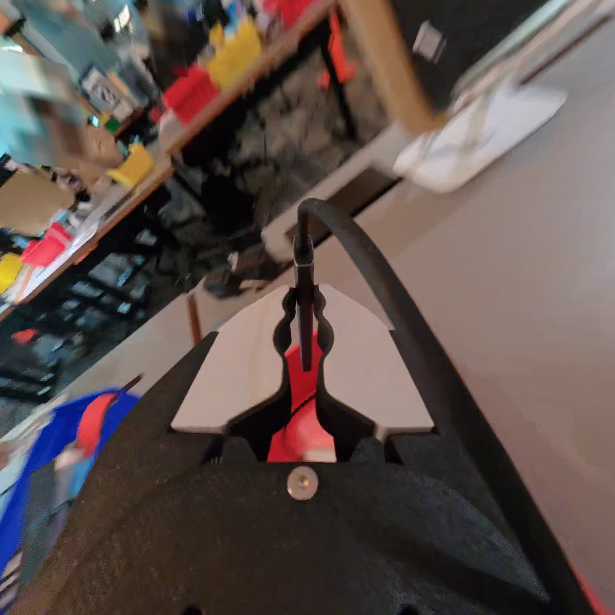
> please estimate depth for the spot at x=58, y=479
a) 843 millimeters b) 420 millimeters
b) 420 millimeters
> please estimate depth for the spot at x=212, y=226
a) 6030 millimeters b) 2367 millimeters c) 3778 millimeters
b) 2367 millimeters
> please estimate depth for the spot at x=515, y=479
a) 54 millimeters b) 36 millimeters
a) 54 millimeters
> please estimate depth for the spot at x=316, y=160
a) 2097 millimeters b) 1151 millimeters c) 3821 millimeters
a) 2097 millimeters
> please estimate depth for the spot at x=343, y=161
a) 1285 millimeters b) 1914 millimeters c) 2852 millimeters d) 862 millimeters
b) 1914 millimeters
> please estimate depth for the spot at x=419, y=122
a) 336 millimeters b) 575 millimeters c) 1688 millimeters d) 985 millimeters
a) 336 millimeters
